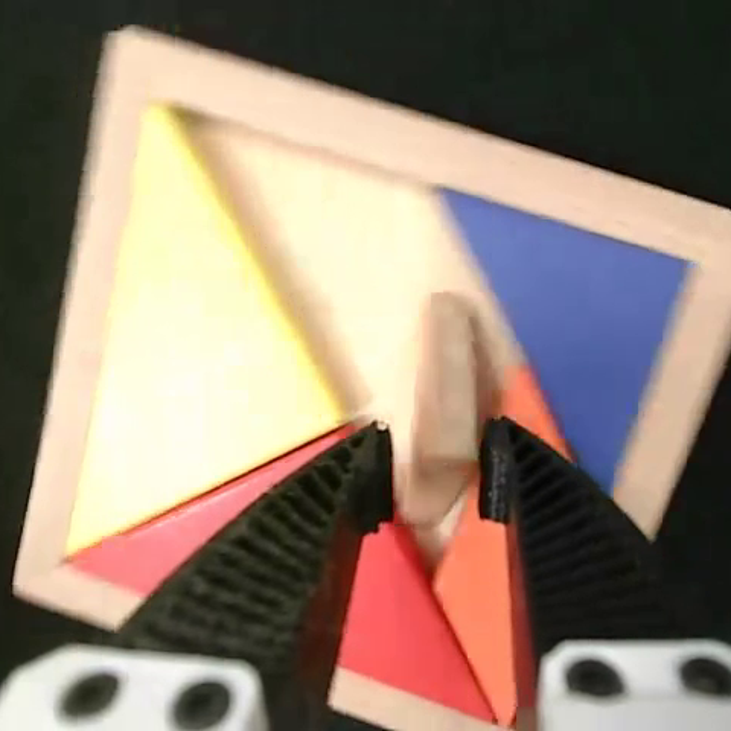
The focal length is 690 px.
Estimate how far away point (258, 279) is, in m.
0.139
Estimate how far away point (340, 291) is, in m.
0.142
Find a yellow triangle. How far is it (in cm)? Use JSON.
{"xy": [210, 384], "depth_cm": 14.3}
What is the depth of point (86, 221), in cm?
14.0
